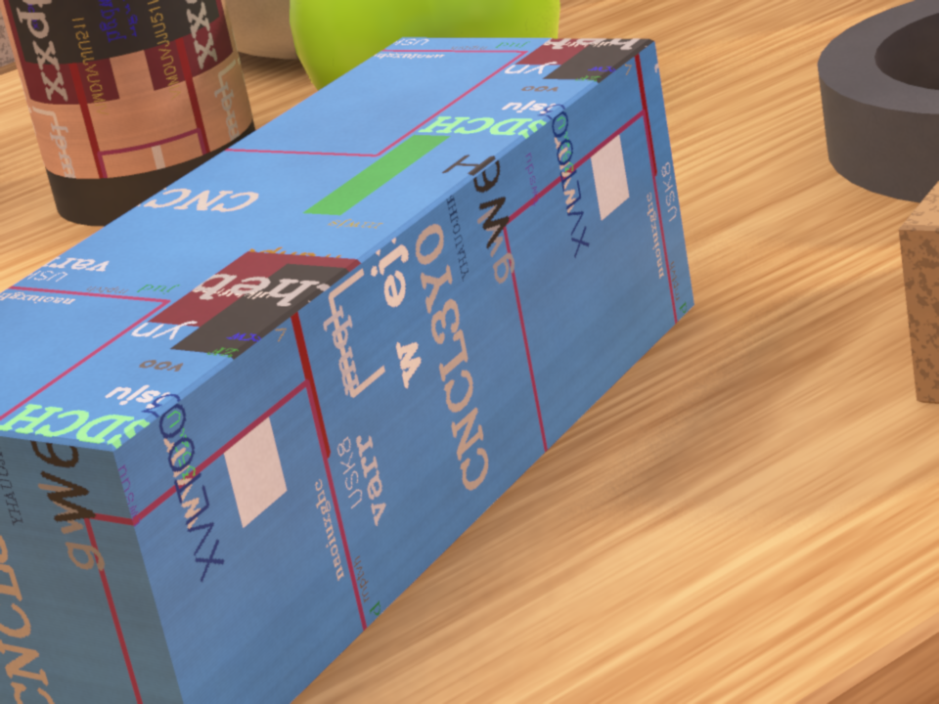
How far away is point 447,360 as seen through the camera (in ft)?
1.39

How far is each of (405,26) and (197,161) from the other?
7.3 centimetres

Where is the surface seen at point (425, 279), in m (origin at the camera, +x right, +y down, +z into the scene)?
(-0.008, -0.014, 0.415)

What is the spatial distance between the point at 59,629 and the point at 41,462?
3.4 centimetres

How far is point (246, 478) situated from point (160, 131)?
26.7cm

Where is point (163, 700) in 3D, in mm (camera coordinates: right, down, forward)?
(-51, 58, 366)

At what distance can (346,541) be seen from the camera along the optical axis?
0.40 metres

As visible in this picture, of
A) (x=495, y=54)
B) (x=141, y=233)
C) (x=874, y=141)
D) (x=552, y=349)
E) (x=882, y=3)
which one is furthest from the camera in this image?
(x=882, y=3)

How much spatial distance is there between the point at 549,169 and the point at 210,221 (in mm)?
71

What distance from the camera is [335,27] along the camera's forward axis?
2.023 feet

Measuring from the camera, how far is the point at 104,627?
366mm

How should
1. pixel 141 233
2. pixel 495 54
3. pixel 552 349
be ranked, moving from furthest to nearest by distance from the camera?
pixel 495 54 → pixel 552 349 → pixel 141 233

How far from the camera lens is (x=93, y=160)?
2.052ft

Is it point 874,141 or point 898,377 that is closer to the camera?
point 898,377

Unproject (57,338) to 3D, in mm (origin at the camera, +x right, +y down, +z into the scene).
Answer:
(-73, -2, 388)

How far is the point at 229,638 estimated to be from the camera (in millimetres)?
373

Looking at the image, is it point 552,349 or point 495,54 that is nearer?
point 552,349

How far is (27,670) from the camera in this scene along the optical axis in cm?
38.2

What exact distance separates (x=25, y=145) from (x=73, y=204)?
0.299ft

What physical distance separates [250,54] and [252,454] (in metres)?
0.40

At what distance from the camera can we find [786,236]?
21.23 inches

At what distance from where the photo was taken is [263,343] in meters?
0.37
